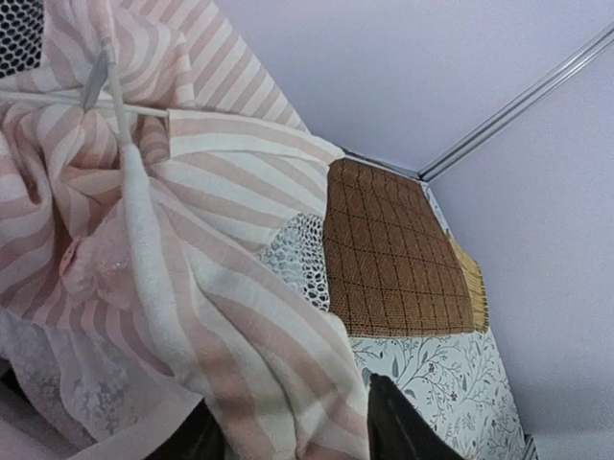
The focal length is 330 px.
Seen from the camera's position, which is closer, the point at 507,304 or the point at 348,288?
the point at 348,288

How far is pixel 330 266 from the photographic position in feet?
1.282

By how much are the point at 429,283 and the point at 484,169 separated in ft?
1.345

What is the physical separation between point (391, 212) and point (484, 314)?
0.976 feet

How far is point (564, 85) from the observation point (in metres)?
0.538

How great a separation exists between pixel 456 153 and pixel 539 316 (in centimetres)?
44.2

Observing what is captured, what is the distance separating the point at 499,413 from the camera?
0.501 m

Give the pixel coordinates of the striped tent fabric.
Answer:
(221, 239)

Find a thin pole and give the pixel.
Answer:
(145, 110)

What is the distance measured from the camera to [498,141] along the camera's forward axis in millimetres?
679

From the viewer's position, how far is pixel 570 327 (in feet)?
1.694

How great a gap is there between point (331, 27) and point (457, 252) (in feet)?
1.689

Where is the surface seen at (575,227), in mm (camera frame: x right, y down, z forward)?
(577, 4, 532)

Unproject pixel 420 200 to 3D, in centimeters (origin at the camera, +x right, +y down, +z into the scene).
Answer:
(23.1, -4.9, 61.9)

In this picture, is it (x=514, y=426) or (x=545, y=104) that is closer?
(x=514, y=426)

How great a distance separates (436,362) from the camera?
45.1 cm

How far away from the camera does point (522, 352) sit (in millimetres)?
594

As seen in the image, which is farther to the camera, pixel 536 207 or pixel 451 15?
pixel 536 207

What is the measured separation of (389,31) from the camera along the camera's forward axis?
380 millimetres
